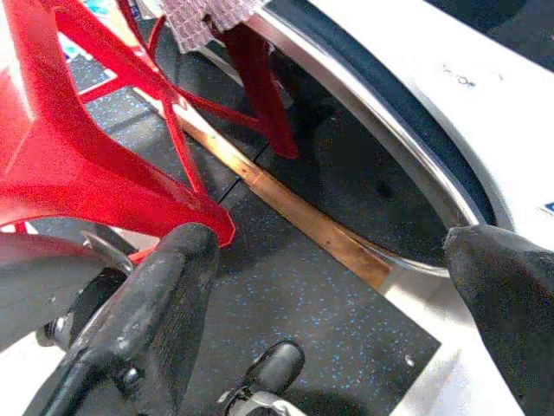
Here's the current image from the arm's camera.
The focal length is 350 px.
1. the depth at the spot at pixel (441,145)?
around 19.3 cm
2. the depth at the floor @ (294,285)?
around 65.1 cm
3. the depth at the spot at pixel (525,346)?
around 6.9 cm
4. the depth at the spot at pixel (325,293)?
around 64.4 cm
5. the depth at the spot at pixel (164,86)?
around 62.4 cm
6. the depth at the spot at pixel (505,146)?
around 17.0 cm
